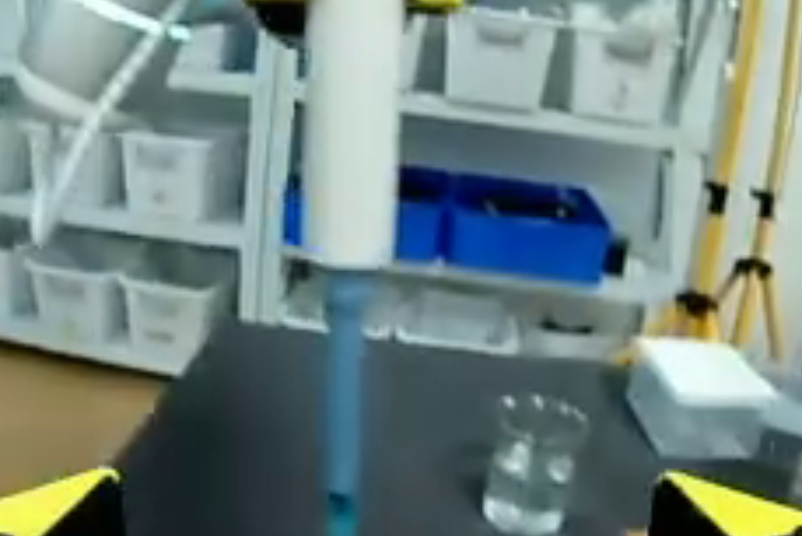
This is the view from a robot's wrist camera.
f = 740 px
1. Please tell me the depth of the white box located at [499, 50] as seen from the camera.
around 1742mm
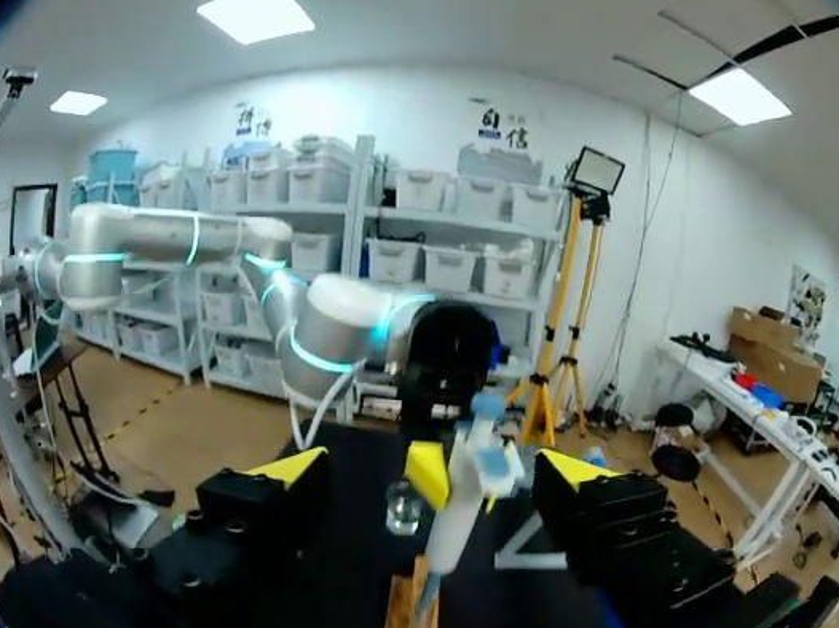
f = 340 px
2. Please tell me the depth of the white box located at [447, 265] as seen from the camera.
around 1740mm
